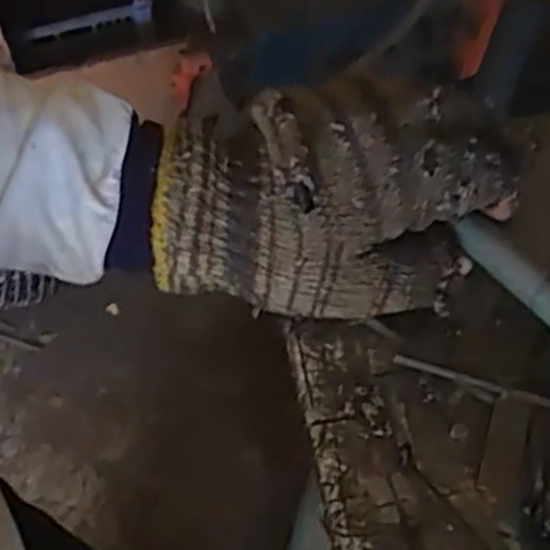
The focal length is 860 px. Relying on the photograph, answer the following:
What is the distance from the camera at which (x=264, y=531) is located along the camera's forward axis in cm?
125.7

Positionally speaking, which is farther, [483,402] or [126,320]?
[126,320]

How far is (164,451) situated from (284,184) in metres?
1.022

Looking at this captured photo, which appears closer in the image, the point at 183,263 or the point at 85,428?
the point at 183,263

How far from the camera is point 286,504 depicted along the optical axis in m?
1.284

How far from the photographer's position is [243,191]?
0.373m

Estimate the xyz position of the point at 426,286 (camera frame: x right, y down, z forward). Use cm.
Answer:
(6.8, 0.5, 39.3)

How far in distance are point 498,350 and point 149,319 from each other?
106.7 cm

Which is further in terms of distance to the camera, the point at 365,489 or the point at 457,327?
the point at 457,327

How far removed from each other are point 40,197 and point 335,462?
0.170 meters

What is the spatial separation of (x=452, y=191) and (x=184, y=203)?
113 millimetres

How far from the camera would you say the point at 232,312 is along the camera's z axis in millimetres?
1398

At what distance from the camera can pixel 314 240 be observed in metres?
0.364

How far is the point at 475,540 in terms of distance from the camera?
1.210ft

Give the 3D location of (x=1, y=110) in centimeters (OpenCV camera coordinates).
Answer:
(-11.0, -6.7, 34.8)

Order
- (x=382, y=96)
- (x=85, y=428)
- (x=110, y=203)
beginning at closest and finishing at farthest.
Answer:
(x=110, y=203) → (x=382, y=96) → (x=85, y=428)

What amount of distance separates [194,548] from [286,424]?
238mm

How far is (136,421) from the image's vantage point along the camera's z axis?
135.1 cm

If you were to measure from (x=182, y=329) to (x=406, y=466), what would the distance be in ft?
3.503

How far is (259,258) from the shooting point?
0.373m

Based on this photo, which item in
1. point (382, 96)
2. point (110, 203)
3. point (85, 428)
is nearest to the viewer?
point (110, 203)

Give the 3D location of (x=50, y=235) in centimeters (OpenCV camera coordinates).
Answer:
(-9.6, -1.7, 36.6)

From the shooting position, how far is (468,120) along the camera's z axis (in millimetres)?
386
